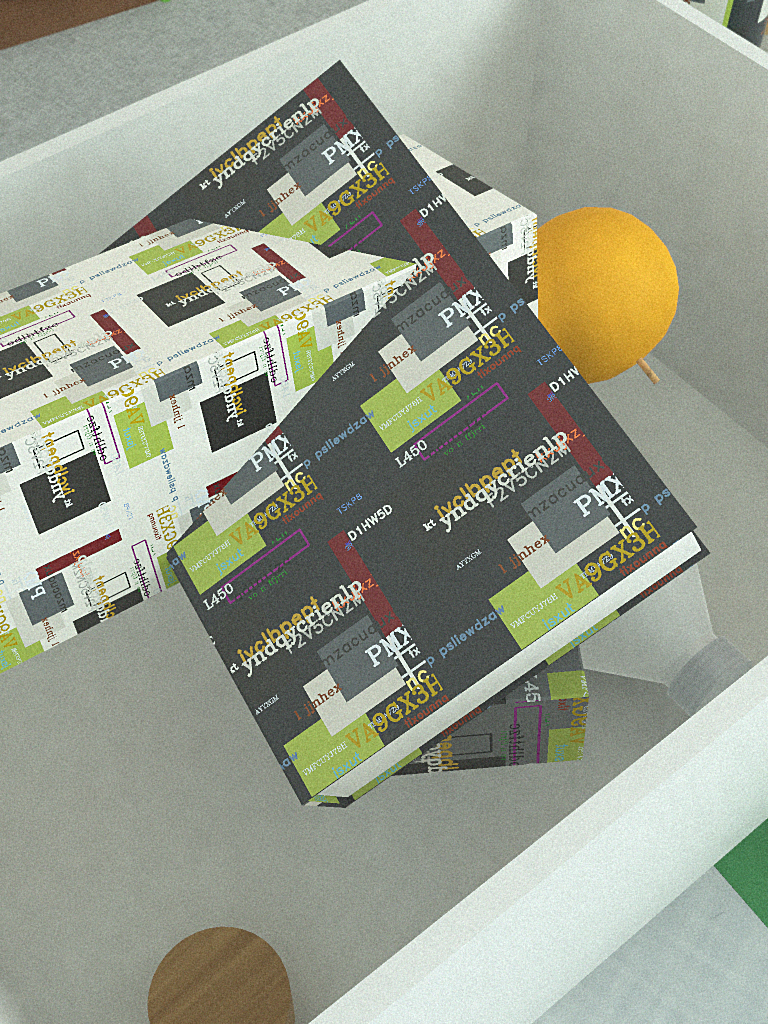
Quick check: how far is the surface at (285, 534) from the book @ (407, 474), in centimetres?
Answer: 4 centimeters
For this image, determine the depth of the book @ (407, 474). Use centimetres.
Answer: 35 centimeters
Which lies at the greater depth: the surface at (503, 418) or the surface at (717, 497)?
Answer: the surface at (717, 497)
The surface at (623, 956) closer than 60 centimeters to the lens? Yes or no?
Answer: yes
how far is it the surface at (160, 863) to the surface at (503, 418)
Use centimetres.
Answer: 22 centimeters
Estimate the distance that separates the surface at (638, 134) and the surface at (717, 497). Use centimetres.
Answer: 16 centimeters
